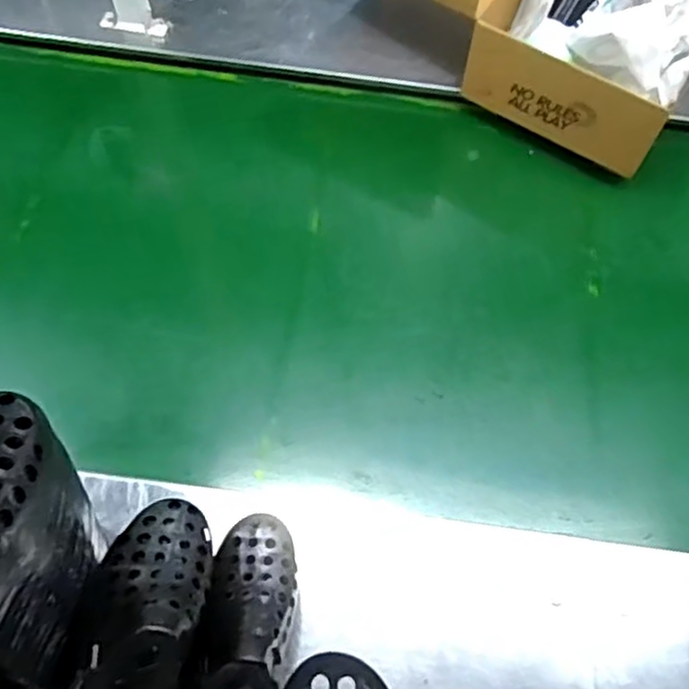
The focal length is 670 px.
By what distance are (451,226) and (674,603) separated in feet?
1.517

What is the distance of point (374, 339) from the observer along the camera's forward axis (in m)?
0.740

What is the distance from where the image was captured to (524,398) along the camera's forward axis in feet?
2.348

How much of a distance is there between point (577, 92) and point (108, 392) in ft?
2.050

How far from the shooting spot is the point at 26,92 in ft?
2.921

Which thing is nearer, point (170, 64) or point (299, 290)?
point (299, 290)

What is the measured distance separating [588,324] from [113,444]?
53.0 cm

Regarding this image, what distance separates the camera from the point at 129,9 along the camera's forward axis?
2.936ft

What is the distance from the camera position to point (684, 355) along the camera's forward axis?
758 mm

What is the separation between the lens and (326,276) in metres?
0.773

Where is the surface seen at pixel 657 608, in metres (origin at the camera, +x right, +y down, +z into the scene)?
(0.279, 0.235, 0.601)

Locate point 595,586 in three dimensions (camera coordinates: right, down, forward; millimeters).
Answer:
(227, 217, 608)

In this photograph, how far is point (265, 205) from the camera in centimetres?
81.5

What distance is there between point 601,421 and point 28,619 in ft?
1.837

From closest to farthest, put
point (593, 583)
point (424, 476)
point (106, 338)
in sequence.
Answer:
1. point (593, 583)
2. point (424, 476)
3. point (106, 338)

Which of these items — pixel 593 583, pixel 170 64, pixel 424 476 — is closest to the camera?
pixel 593 583

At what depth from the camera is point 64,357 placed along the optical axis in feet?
2.421

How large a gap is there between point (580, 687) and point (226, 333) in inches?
18.84

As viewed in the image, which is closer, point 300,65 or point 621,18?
point 621,18

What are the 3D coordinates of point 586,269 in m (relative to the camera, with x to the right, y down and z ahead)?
(0.293, -0.092, 0.801)

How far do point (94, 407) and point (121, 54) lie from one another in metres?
0.495

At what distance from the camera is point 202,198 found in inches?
32.33
